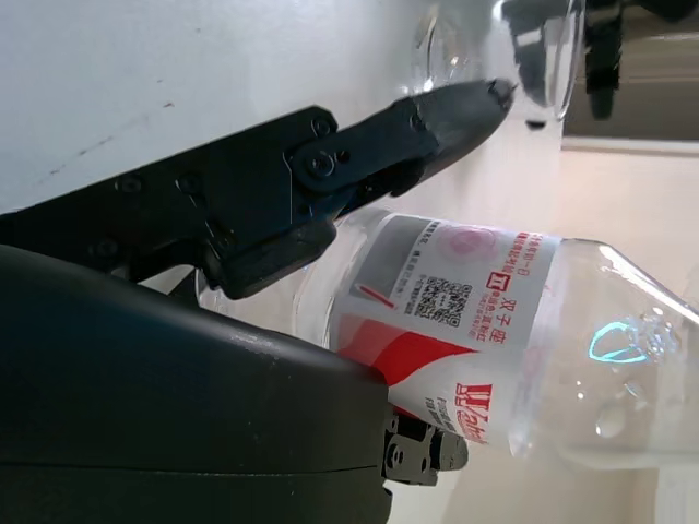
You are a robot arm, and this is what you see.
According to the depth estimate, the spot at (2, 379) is 4.5 cm from the camera.
